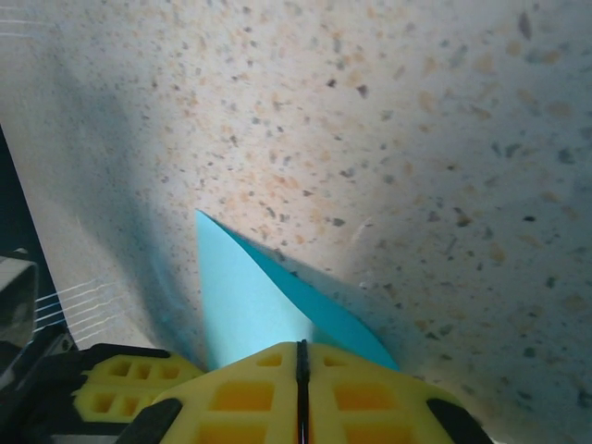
Operator: What's the horizontal offset of the paper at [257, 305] from the tool tip in this view? Answer in cm.
Robot: left 1.5
Operator: gripper pushed 7 cm where it points... still short of the paper? True or false?
Robot: False.
